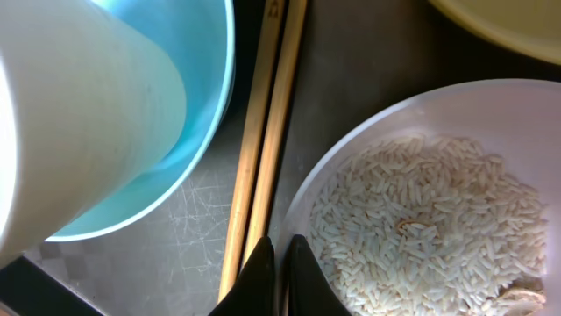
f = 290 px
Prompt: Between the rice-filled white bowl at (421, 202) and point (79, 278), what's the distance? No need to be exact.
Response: around 17 centimeters

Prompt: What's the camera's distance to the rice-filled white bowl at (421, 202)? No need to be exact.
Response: around 11 centimeters

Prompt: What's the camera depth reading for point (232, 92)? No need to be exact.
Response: around 12 centimeters

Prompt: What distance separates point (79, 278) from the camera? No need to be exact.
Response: around 15 centimeters

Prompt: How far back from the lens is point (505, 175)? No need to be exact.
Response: around 11 centimeters

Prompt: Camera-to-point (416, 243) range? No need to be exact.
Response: around 11 centimeters

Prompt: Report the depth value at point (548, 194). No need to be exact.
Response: around 11 centimeters

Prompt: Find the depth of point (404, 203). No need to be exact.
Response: around 11 centimeters

